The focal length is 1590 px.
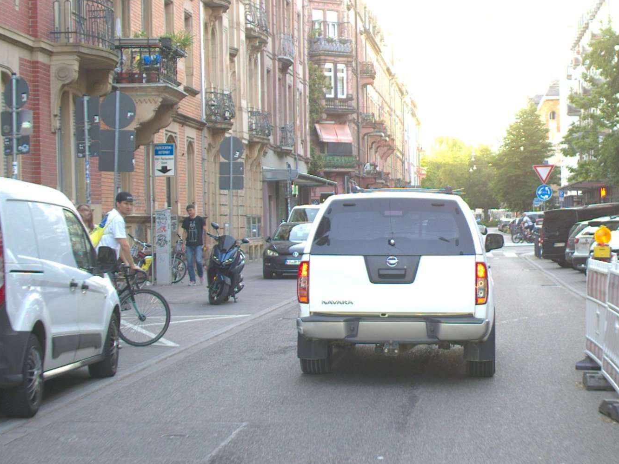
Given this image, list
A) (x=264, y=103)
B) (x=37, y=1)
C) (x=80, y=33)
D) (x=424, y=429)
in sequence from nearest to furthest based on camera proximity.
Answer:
(x=424, y=429) < (x=37, y=1) < (x=80, y=33) < (x=264, y=103)

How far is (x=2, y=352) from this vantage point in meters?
11.3

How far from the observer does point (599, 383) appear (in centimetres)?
1415

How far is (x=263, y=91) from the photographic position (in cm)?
5590

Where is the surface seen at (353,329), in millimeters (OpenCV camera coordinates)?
(390, 851, 14027)

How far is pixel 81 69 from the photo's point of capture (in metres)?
28.3

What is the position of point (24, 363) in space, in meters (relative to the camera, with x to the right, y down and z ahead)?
(-2.03, 0.93, 11.41)

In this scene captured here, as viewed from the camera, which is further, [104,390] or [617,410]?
[104,390]

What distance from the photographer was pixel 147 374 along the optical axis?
15.5 metres

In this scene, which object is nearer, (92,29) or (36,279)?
(36,279)

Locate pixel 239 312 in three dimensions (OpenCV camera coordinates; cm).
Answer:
(-110, 126, 2524)

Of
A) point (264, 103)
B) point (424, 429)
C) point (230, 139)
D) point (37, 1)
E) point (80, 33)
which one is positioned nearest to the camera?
point (424, 429)

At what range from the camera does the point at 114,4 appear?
29214 mm

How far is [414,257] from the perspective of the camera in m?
14.1

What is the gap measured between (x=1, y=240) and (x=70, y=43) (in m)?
17.4

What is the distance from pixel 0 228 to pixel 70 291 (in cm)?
159

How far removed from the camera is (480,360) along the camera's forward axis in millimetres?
14614

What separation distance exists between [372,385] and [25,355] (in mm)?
4081

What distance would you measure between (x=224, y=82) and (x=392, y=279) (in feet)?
109

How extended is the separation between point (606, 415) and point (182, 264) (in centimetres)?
2401

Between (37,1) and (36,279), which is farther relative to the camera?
(37,1)

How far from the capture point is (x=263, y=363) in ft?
54.6

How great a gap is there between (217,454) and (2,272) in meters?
2.17
